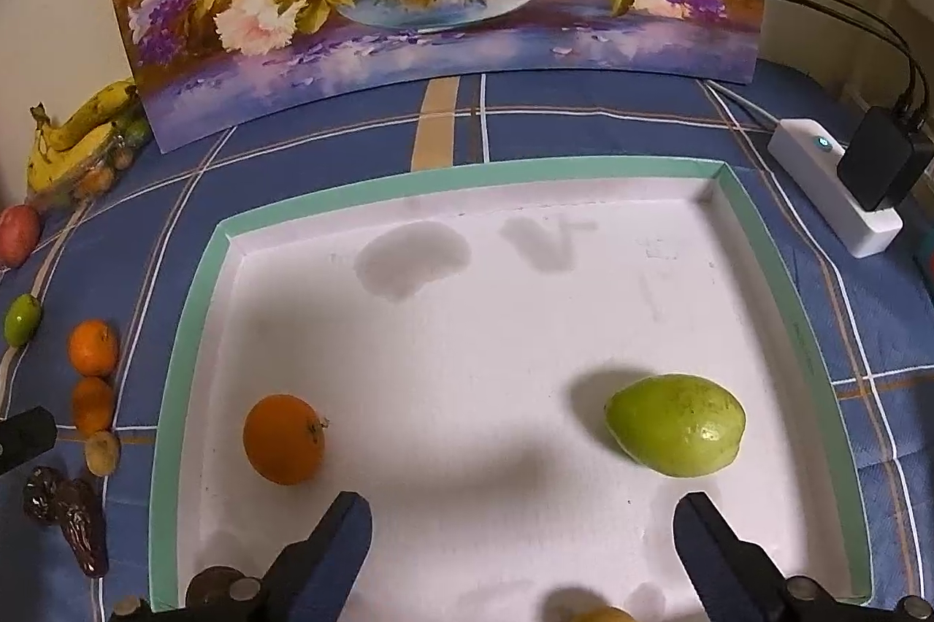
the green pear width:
1.5 inches
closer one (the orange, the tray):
the orange
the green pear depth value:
5.8 inches
